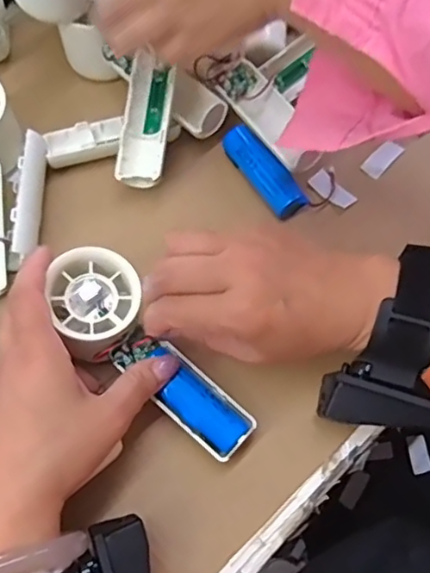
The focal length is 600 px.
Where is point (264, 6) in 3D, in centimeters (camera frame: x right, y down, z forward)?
(2.7, -15.0, 35.0)

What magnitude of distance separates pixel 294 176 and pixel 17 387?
24.4cm

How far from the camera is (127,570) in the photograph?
11.43 inches

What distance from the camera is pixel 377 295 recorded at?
332 mm

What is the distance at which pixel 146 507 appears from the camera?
34.3 cm

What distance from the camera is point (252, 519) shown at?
34.6cm

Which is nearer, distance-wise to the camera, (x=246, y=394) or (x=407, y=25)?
(x=407, y=25)

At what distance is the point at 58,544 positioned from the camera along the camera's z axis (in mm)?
277

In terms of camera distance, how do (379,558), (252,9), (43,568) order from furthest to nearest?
1. (379,558)
2. (252,9)
3. (43,568)

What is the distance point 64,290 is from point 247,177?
0.160 meters

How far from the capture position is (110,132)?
1.493 feet

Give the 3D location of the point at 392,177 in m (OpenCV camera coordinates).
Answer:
(0.127, -0.076, 0.451)

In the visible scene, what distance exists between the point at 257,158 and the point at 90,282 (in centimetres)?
15.5

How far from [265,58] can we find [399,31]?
171 mm

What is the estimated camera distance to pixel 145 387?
33.0 centimetres

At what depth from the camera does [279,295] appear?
0.316 m

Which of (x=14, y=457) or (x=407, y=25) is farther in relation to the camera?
(x=407, y=25)

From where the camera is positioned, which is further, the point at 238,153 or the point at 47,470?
the point at 238,153

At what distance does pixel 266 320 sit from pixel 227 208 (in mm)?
138

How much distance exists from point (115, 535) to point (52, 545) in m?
0.032

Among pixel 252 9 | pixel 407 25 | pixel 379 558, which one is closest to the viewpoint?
pixel 407 25

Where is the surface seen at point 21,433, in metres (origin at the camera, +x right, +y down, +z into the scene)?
(-0.092, 0.071, 0.277)

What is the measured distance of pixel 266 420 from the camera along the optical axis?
36.8 cm
